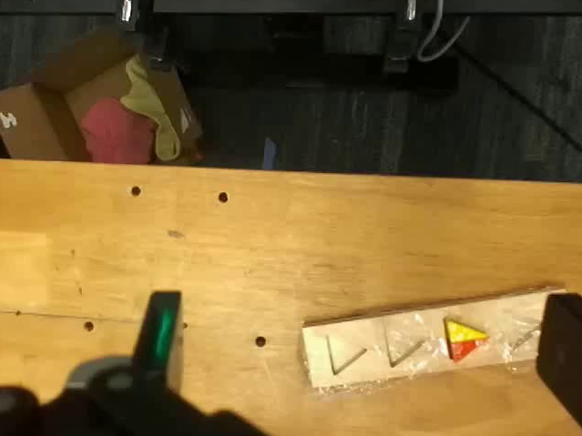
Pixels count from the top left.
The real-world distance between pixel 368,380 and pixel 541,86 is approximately 90 cm.
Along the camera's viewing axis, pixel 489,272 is 57 cm out.
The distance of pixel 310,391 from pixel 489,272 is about 18 cm.
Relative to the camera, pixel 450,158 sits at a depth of 132 cm.
